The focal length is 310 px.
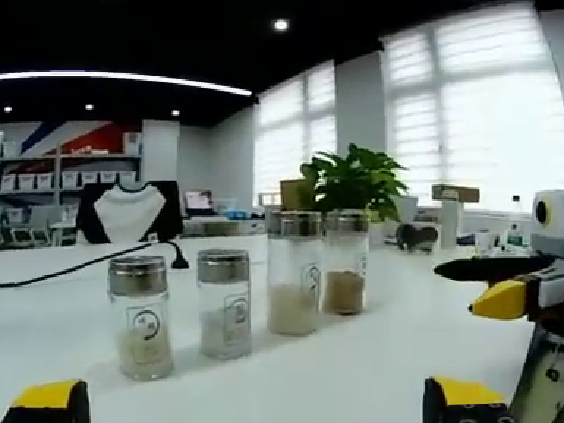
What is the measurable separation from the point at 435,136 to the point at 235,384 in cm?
260.4

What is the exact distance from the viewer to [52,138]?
4.020 meters

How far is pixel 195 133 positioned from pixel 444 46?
453.3 cm

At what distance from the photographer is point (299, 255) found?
0.283 meters

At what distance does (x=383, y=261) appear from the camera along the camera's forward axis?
757mm

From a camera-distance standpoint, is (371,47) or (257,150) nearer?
(371,47)

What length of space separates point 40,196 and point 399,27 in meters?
5.210

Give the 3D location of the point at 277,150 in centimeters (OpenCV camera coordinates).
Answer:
(-5.2, -82.4, 407.2)

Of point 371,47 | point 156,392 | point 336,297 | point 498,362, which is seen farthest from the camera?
point 371,47

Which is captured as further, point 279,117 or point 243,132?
point 243,132

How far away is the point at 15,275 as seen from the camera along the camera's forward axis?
0.431 metres

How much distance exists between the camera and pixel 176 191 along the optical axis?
1.250m

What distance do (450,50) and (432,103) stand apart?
537 mm

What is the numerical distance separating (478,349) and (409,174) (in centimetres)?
250.6

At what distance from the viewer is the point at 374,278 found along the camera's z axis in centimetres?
55.1

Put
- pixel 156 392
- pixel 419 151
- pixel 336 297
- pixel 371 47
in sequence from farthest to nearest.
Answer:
pixel 371 47, pixel 419 151, pixel 336 297, pixel 156 392

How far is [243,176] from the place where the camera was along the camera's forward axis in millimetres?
4725

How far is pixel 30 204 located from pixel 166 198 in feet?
13.558

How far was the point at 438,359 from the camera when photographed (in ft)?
0.725

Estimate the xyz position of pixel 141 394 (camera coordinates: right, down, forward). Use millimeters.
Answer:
(-93, 120, 162)

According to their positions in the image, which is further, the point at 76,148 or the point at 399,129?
the point at 76,148

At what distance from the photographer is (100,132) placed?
450.6 cm

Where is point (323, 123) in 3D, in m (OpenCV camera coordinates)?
(0.476, -1.014, 3.432)
